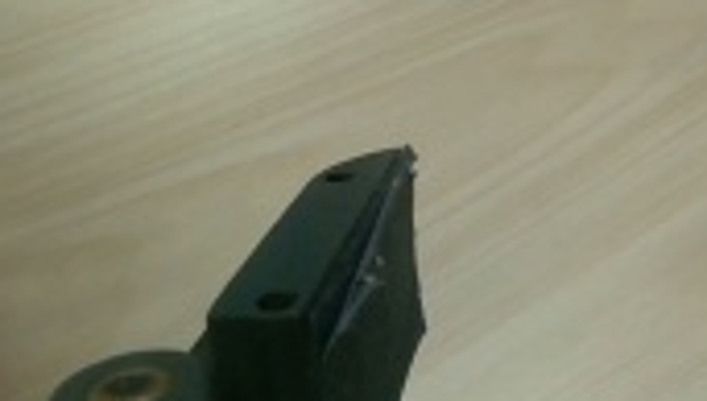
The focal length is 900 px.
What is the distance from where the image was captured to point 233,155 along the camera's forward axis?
238mm

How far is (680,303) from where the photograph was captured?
0.689 feet

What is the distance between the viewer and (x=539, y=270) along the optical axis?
21.7 centimetres

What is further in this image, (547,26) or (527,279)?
(547,26)

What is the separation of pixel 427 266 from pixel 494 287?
17mm

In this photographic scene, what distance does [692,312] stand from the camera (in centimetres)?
20.9

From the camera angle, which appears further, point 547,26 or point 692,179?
point 547,26

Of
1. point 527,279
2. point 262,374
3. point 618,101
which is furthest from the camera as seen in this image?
point 618,101

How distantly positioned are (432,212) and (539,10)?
0.080 metres

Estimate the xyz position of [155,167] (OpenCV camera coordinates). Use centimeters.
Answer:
(-4.7, -0.9, 23.7)

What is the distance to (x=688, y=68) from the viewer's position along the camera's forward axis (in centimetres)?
25.1

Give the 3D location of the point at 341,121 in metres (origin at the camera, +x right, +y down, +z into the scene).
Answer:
(-0.002, -0.021, 0.243)

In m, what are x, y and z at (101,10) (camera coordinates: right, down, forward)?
(-0.067, -0.053, 0.266)

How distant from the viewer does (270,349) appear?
0.071 meters

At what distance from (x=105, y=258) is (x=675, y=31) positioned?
0.557ft

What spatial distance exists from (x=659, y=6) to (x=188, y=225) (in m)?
0.153

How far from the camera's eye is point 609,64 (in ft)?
0.827

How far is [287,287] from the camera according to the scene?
0.074m

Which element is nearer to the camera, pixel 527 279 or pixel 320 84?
pixel 527 279

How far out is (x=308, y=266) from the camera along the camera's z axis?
0.077 meters

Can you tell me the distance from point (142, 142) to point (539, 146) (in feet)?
0.331

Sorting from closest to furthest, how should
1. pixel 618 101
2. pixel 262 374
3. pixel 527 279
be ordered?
pixel 262 374 → pixel 527 279 → pixel 618 101

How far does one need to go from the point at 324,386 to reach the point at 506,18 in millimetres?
209
